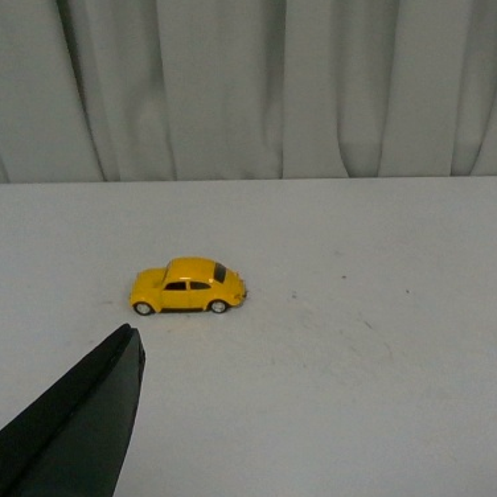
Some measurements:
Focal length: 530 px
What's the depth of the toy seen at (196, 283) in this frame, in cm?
45.7 cm
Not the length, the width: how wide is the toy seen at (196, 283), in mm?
47 mm
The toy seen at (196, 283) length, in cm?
10.1 cm
